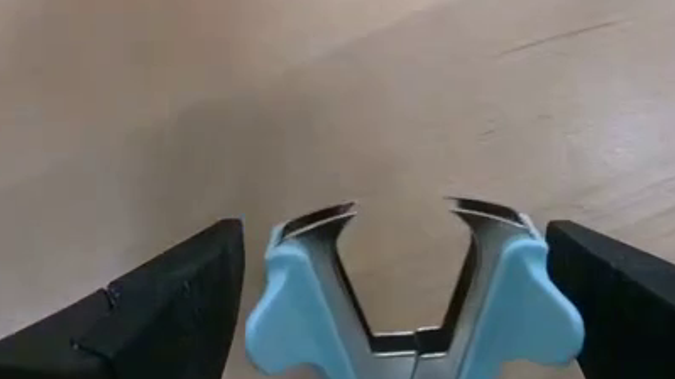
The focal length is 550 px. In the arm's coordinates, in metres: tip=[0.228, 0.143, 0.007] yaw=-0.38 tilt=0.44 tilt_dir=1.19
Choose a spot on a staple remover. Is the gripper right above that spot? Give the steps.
Staple remover: at (383, 378)
Where the gripper would land: (389, 249)
Error right in the image ≈ -0.003 m
Error up in the image ≈ -0.022 m
Image right, in the arm's axes = (cos(yaw), sin(yaw)) = (cos(-0.38), sin(-0.38)) = (0.929, -0.371)
Image up, in the arm's axes = (-sin(yaw), cos(yaw)) = (0.371, 0.929)
Move = error right × image right + error up × image up = -0.003 × (0.929, -0.371) + (-0.022) × (0.371, 0.929) = (-0.011, -0.019) m
New position = tip + move = (0.228, 0.143) + (-0.011, -0.019) = (0.217, 0.124) m
Length of the move = √((-0.011)² + (-0.019)²) = 0.022 m
Lined up (within 0.02 m)? 0.022 ≥ 0.02, so no
